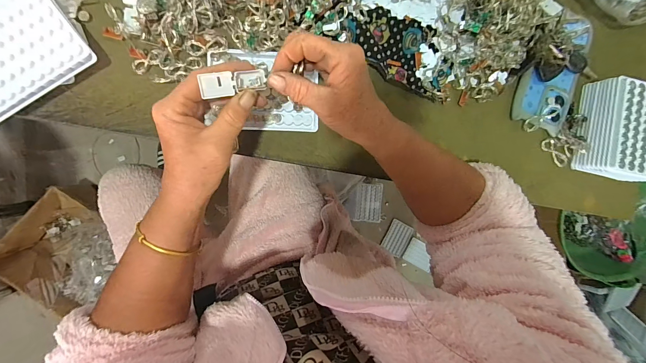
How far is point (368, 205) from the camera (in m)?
0.953
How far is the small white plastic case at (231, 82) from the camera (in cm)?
25.4
